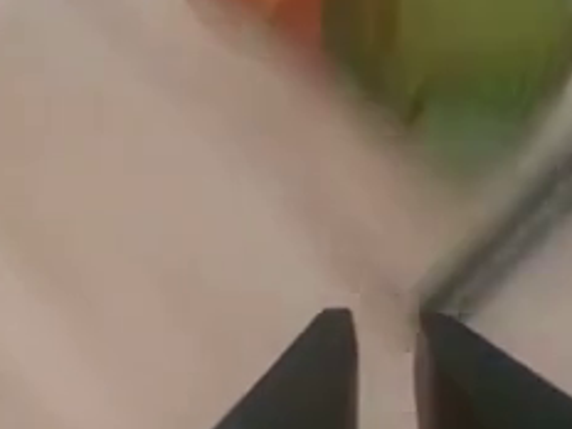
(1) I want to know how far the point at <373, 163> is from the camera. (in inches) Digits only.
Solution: 17.0
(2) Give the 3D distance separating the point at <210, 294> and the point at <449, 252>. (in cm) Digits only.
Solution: 15.5
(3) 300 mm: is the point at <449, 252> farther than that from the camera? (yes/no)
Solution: yes
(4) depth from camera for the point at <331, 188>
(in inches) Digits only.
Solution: 17.3
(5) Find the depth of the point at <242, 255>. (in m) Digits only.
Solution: 0.488
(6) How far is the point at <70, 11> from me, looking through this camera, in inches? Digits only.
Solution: 21.4
